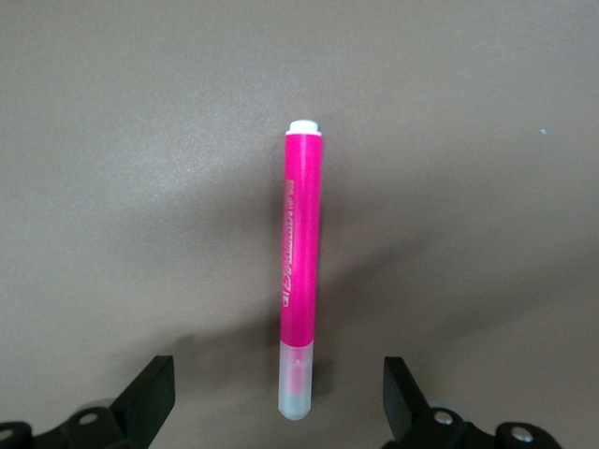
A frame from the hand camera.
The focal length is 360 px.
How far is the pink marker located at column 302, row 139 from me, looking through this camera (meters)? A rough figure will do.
I'd estimate 0.15 m.
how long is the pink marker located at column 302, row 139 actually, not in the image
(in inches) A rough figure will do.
That's around 5 in.
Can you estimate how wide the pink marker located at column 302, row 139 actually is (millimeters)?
About 15 mm.
